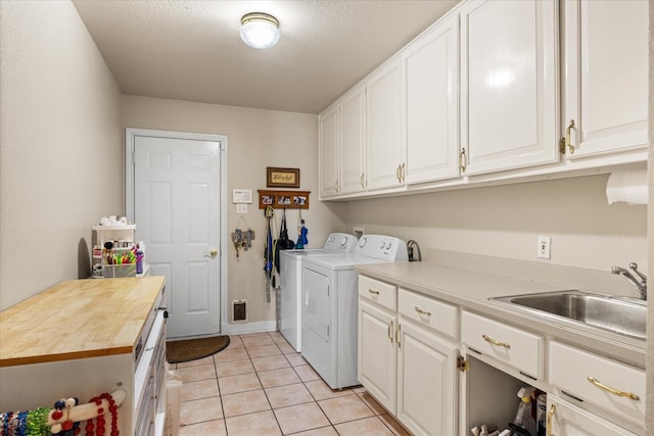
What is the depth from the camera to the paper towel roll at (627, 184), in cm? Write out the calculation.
Edge pixels: (606, 187), (648, 187)
Physical size across the line of sight ≈ 15.0 cm
Apparent size = 648 - 606 = 42 px
Focal length ≈ 360 px
Depth = focal length × physical size / apparent size = 360 × 15.0 / 42 = 128.6 cm
